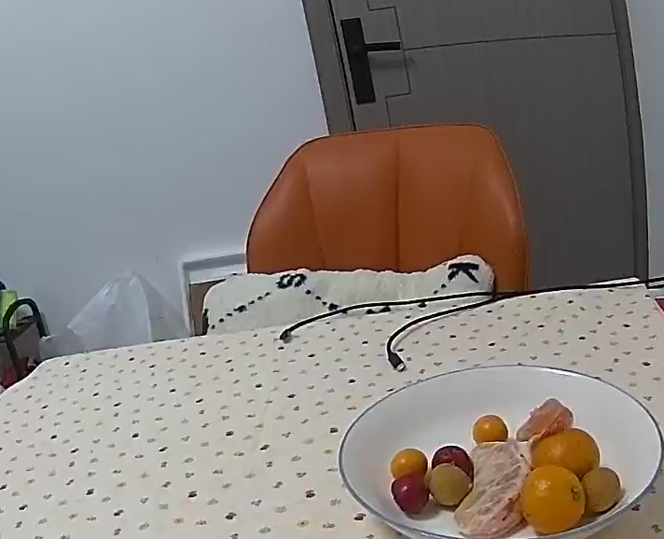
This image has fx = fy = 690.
How far back from the lens is the spot at pixel (x=528, y=16)?
a: 0.18m b: 0.38m c: 1.77m d: 0.82m
c: 1.77m
What's the distance to the spot at pixel (x=288, y=512) from the camera position?
a: 0.24m b: 0.13m c: 0.44m
c: 0.44m
Find the distance between the spot at pixel (x=61, y=297) and the camera.
a: 4.18m b: 2.08m c: 8.42m
b: 2.08m
what's the real distance the spot at pixel (x=6, y=228) to the spot at pixel (x=288, y=512)
a: 0.64m b: 1.10m c: 1.89m d: 3.24m
c: 1.89m
How far off is the spot at pixel (x=193, y=508) from the spot at pixel (x=463, y=418)?
a: 0.20m b: 0.14m c: 0.10m d: 0.29m
a: 0.20m
Which is the more distant of the spot at pixel (x=193, y=508) and the spot at pixel (x=578, y=24)?
a: the spot at pixel (x=578, y=24) b: the spot at pixel (x=193, y=508)
a: the spot at pixel (x=578, y=24)
